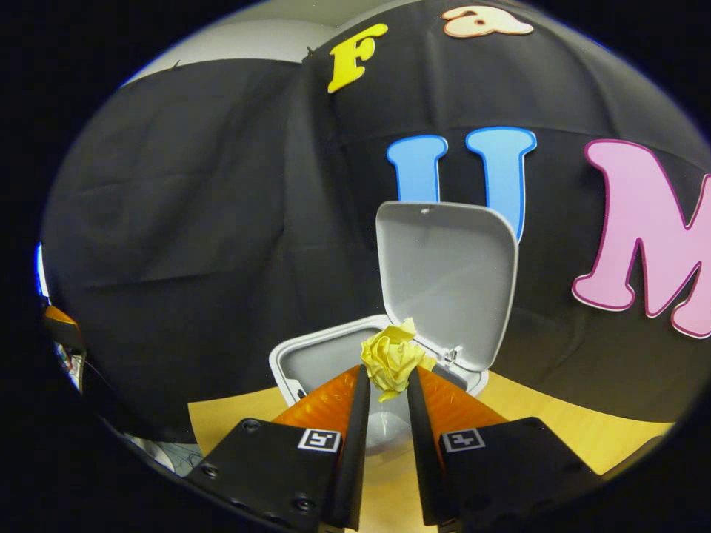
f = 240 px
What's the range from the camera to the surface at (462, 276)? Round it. About 21 centimeters.
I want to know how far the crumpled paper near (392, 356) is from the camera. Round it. About 14 centimeters.
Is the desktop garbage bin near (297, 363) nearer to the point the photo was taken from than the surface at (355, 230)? Yes.
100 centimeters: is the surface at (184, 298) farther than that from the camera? No.
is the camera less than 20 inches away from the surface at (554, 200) Yes.
